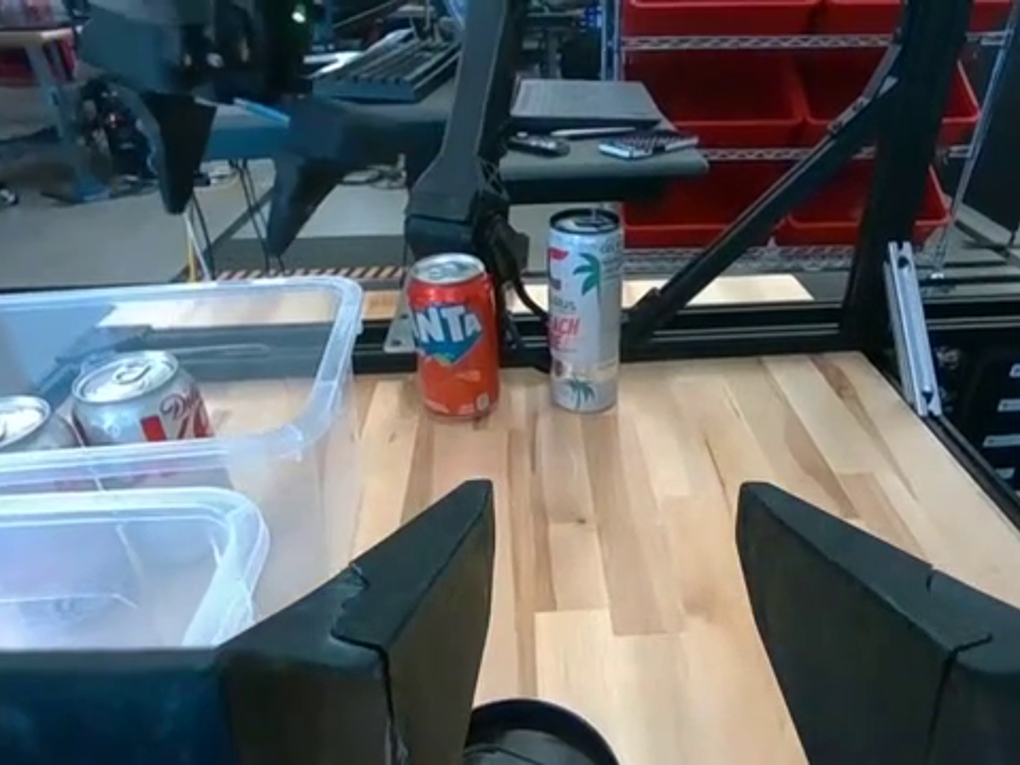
Prompt: in this photo, which way does the silver can at (5, 426) have to slide to end up at the red can at (449, 279): right or left?
(A) right (B) left
Response: A

Prompt: Moving the red can at (449, 279) toward the silver can at (5, 426): up or down, as seen in the picture?
(A) down (B) up
Response: A

Prompt: Is the red can at (449, 279) too wide to fit between the fingers when they open to 5 cm?
(A) No (B) Yes
Response: B

